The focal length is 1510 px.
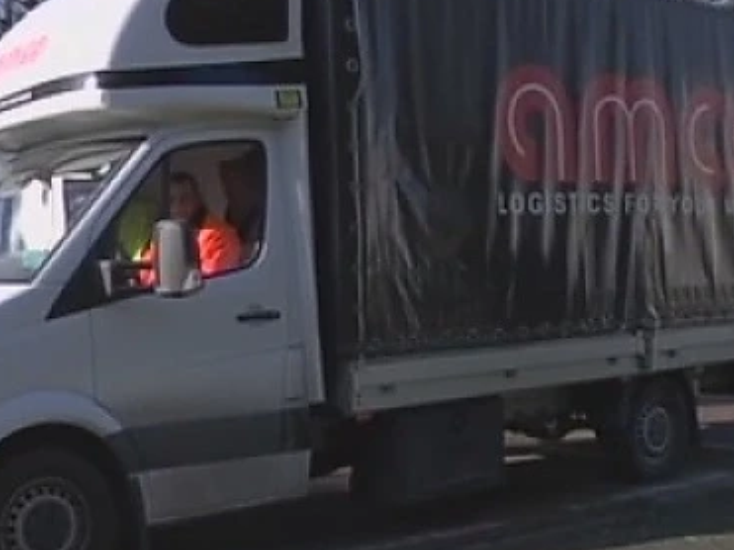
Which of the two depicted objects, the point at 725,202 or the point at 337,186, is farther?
the point at 725,202

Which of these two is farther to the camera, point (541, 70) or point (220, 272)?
point (541, 70)

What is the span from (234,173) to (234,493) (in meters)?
1.74

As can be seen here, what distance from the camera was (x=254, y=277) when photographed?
26.5ft

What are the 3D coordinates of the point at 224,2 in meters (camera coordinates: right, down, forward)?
(-0.78, -1.48, 8.25)

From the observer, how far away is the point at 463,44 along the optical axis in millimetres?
9275

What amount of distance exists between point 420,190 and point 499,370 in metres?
1.26

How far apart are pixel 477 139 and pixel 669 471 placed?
323cm

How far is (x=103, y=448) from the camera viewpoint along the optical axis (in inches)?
297

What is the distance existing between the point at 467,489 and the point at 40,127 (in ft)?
11.2

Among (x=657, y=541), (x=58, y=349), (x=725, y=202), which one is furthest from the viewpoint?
(x=725, y=202)

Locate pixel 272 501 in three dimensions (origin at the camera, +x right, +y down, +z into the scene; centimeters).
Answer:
(-52, 124, 826)

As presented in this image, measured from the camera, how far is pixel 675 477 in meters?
11.1

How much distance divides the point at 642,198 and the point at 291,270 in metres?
3.24

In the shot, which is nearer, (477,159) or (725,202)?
(477,159)

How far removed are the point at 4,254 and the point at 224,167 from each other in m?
1.28

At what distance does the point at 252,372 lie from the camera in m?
8.08

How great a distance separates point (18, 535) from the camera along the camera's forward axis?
287 inches

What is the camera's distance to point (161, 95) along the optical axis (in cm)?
782

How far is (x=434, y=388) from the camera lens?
29.3ft

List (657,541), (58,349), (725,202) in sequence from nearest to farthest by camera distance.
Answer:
1. (58,349)
2. (657,541)
3. (725,202)

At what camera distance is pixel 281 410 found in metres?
8.22

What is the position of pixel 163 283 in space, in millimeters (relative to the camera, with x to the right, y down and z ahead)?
(-998, 44, 7380)
